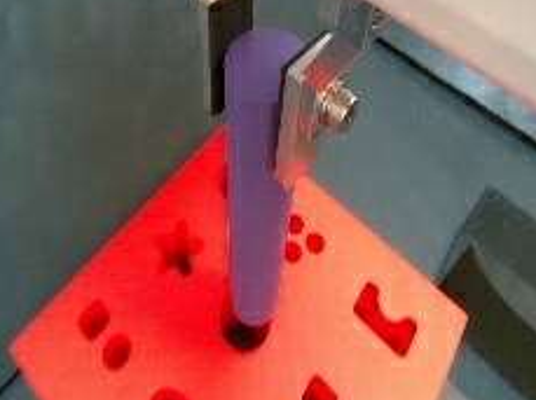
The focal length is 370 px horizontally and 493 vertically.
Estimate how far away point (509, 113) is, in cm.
41.9
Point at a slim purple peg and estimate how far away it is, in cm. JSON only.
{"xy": [258, 207], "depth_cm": 16.6}
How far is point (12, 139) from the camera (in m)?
0.27
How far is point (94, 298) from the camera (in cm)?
26.1
